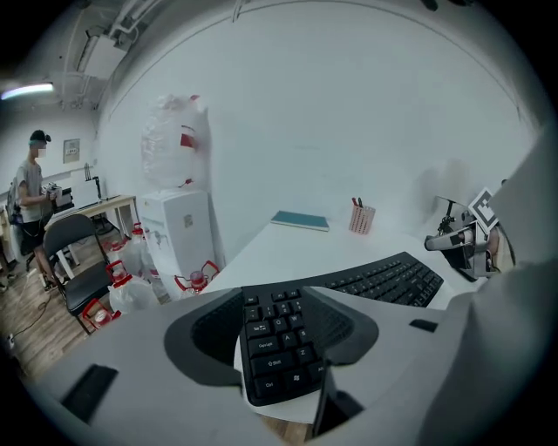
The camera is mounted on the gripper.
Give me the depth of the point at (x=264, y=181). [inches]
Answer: 23.8 inches
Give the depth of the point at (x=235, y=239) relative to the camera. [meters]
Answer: 0.759 meters
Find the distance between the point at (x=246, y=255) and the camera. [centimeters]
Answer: 29.2 centimeters
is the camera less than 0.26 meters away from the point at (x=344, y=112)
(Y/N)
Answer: N
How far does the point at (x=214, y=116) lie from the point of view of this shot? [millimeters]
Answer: 556 millimeters
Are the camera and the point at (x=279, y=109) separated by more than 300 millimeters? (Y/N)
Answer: Y
